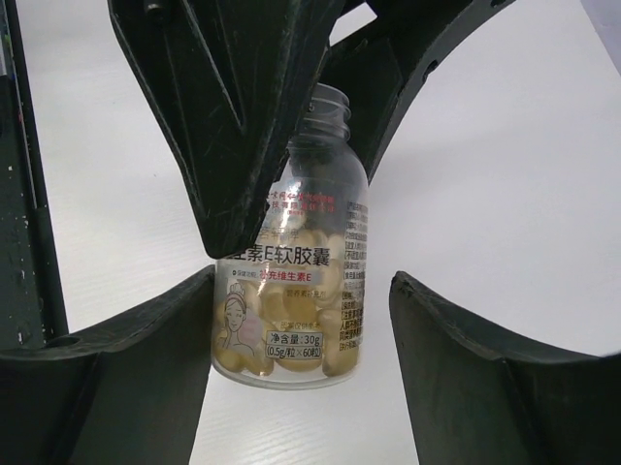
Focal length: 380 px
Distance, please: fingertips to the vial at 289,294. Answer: That's about 4.4 cm.
